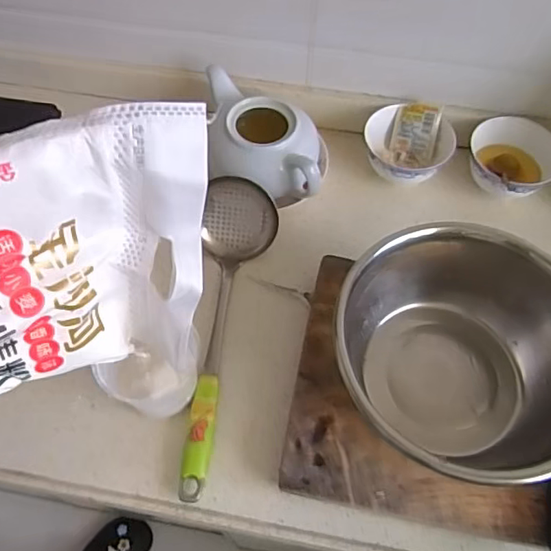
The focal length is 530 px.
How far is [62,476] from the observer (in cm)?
51.4

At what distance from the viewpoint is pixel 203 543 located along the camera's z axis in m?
1.13

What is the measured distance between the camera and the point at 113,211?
1.230 ft

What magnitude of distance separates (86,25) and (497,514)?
0.72 meters

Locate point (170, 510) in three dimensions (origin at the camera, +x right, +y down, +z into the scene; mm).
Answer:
(-99, 221, 500)

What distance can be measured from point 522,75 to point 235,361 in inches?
19.06

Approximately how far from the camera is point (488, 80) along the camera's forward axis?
2.166 ft

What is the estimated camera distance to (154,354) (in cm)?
52.4

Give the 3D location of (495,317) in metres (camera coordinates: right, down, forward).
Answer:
(0.219, 0.042, 0.530)

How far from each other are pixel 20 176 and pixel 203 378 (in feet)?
0.99

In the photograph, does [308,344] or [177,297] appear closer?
[177,297]

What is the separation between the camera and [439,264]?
0.54 meters

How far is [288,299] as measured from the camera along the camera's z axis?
616mm

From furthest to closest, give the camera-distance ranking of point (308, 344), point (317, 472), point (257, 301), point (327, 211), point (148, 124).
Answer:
point (327, 211) > point (257, 301) > point (308, 344) > point (317, 472) > point (148, 124)

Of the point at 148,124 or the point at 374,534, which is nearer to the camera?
the point at 148,124

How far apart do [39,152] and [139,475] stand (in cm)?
33.9

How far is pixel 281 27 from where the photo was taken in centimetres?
66.6

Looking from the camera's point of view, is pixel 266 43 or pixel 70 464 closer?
pixel 70 464

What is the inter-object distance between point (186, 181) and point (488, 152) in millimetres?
508

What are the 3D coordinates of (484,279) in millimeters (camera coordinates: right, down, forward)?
(206, 4, 523)

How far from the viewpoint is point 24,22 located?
0.70 m

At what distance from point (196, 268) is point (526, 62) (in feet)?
1.63

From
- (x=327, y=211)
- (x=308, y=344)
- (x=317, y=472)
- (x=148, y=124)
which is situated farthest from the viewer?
(x=327, y=211)
